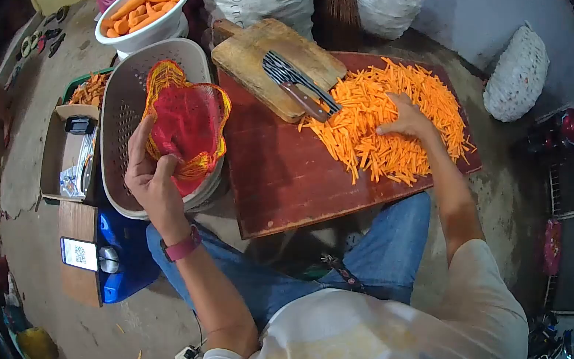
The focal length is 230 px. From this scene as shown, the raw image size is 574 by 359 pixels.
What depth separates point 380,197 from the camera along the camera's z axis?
0.498 metres

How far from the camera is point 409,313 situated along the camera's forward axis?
25.7 cm

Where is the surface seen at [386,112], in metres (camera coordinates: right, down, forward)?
(0.245, -0.168, 0.502)

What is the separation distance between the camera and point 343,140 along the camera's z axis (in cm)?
49.0

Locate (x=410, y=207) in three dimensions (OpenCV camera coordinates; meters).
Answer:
(0.327, 0.075, 0.530)

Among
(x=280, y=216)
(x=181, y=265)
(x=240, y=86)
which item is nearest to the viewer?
(x=181, y=265)

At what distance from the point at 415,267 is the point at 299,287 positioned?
0.965 ft

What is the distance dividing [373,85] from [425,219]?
38.8 cm

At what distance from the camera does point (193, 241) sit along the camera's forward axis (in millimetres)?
319

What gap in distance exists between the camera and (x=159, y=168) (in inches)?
10.29

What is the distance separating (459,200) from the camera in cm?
32.0

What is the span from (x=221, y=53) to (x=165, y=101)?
9.31 inches

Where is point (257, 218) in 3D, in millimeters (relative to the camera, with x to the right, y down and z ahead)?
(-60, 78, 443)

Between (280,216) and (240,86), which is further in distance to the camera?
(240,86)

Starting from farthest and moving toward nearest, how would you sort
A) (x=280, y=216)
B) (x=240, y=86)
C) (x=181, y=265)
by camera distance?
(x=240, y=86) > (x=280, y=216) > (x=181, y=265)

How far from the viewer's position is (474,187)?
113.4 centimetres

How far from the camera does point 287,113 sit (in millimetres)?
466

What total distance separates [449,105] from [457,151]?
158 millimetres

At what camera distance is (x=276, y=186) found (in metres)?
0.458

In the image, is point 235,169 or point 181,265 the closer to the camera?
point 181,265

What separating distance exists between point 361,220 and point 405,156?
0.543 metres

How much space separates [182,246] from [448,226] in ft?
1.547
